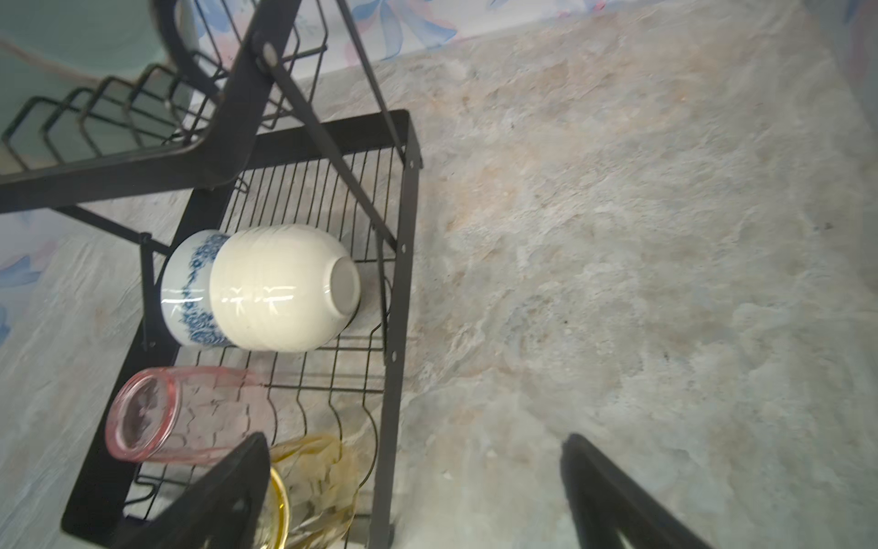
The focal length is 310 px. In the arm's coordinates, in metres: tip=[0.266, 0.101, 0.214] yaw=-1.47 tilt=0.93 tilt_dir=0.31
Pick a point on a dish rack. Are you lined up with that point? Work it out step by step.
Dish rack: at (239, 142)
Going straight down, the gripper lands at: (472, 434)
Gap right in the image ≈ -0.059 m
Gap up in the image ≈ 0.099 m
Image right, in the arm's axes = (cos(yaw), sin(yaw)) = (cos(-1.47), sin(-1.47)) = (0.101, -0.995)
Image up, in the arm's axes = (-sin(yaw), cos(yaw)) = (0.995, 0.101)
Move = gap right × image right + gap up × image up = -0.059 × (0.101, -0.995) + 0.099 × (0.995, 0.101) = (0.093, 0.069) m
Target = tip + move = (0.266, 0.101) + (0.093, 0.069) = (0.359, 0.170) m
Distance to move = √(0.093² + 0.069²) = 0.116 m
Lined up (within 0.02 m)? 0.116 ≥ 0.02, so no
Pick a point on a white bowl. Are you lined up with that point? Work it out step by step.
White bowl: at (187, 311)
Going straight down, the gripper lands at: (472, 434)
Gap right in the image ≈ -0.230 m
Gap up in the image ≈ 0.094 m
Image right, in the arm's axes = (cos(yaw), sin(yaw)) = (cos(-1.47), sin(-1.47)) = (0.101, -0.995)
Image up, in the arm's axes = (-sin(yaw), cos(yaw)) = (0.995, 0.101)
Move = gap right × image right + gap up × image up = -0.230 × (0.101, -0.995) + 0.094 × (0.995, 0.101) = (0.070, 0.238) m
Target = tip + move = (0.266, 0.101) + (0.070, 0.238) = (0.336, 0.339) m
Distance to move = √(0.070² + 0.238²) = 0.248 m
Lined up (within 0.02 m)? 0.248 ≥ 0.02, so no
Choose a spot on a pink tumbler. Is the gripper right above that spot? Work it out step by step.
Pink tumbler: at (181, 416)
Going straight down, the gripper lands at: (472, 434)
Gap right in the image ≈ -0.212 m
Gap up in the image ≈ 0.013 m
Image right, in the arm's axes = (cos(yaw), sin(yaw)) = (cos(-1.47), sin(-1.47)) = (0.101, -0.995)
Image up, in the arm's axes = (-sin(yaw), cos(yaw)) = (0.995, 0.101)
Move = gap right × image right + gap up × image up = -0.212 × (0.101, -0.995) + 0.013 × (0.995, 0.101) = (-0.008, 0.212) m
Target = tip + move = (0.266, 0.101) + (-0.008, 0.212) = (0.258, 0.313) m
Distance to move = √((-0.008)² + 0.212²) = 0.212 m
Lined up (within 0.02 m)? 0.212 ≥ 0.02, so no
